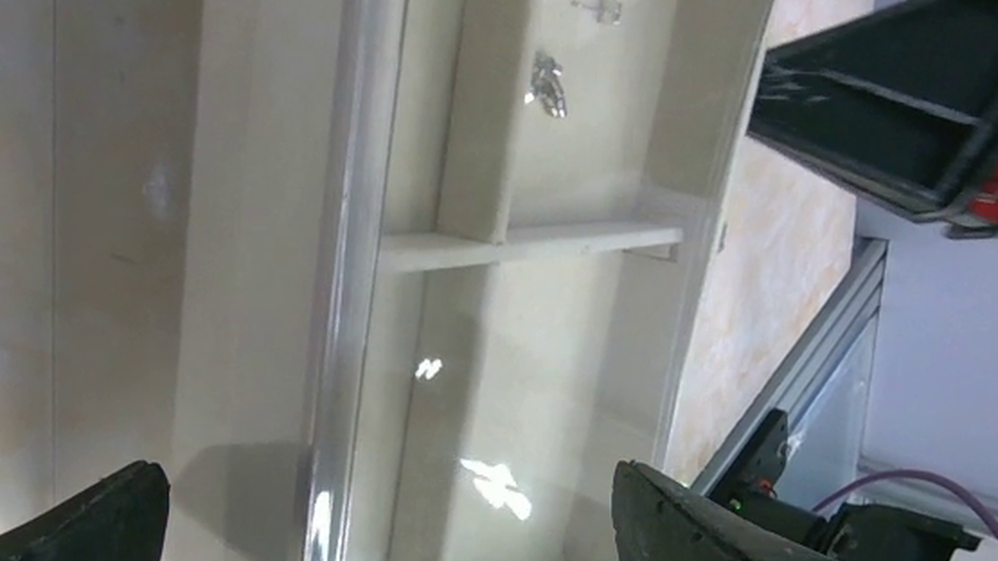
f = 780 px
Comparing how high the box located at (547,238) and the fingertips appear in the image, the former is higher.
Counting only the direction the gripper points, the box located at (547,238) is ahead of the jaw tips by 6.6 cm.
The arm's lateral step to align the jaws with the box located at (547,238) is 3.9 cm right.
